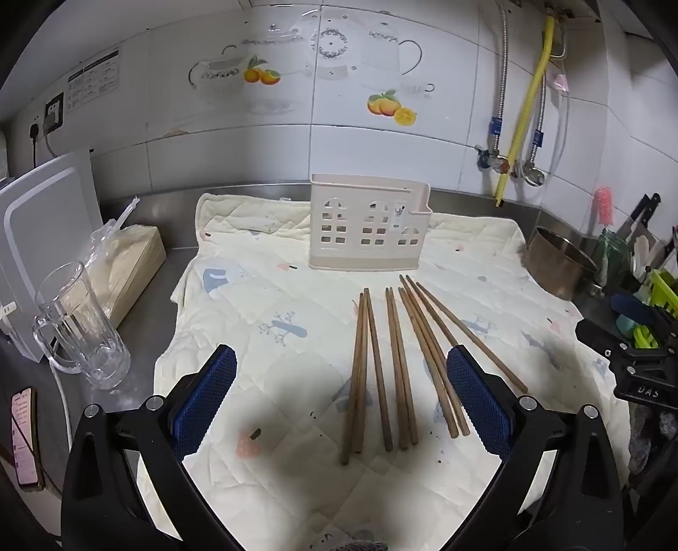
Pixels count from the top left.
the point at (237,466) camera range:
163 mm
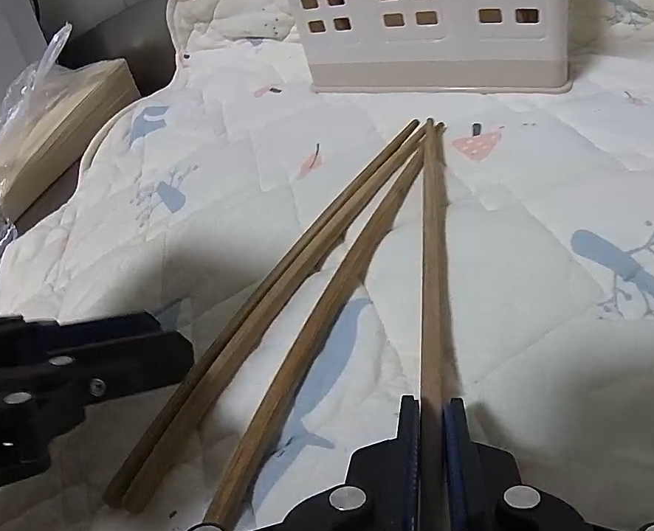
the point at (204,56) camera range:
440 mm
